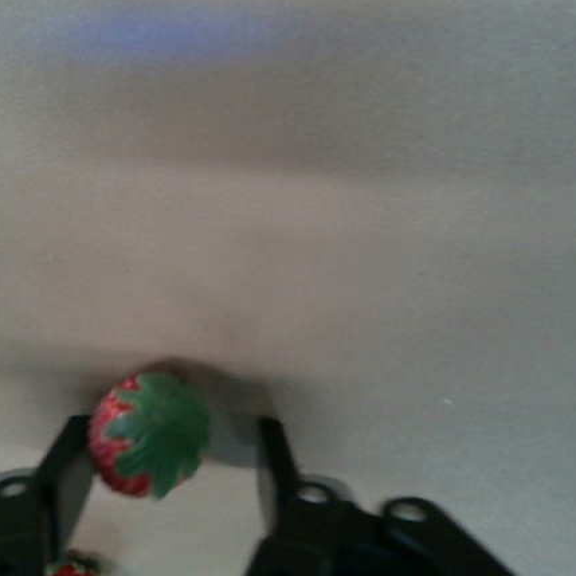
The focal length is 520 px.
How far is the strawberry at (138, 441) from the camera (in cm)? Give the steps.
Actual size ~ 3.1 cm
Endpoints: (98, 471), (199, 396)
Size in pixels = sqrt((199 - 98)**2 + (471 - 396)**2) = 126 px
Depth = focal length * actual size / size in pixels = 520 * 3.1 / 126 = 12.8 cm
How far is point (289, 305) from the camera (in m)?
0.132
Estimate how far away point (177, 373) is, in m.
0.144
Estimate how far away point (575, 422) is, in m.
0.144
